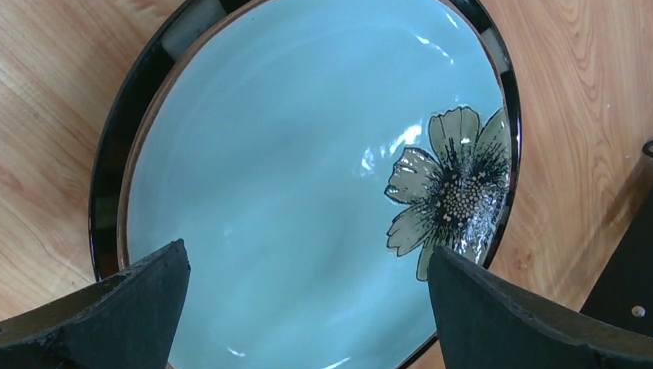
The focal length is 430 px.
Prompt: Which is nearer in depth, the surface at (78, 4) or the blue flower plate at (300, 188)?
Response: surface at (78, 4)

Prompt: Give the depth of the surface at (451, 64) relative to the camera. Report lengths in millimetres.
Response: 207

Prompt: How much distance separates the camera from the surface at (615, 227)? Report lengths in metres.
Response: 0.390

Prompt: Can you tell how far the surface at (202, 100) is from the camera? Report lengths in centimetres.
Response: 15.4

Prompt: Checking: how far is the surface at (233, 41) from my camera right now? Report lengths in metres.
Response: 0.152

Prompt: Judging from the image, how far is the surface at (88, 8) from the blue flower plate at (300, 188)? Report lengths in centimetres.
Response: 10.6

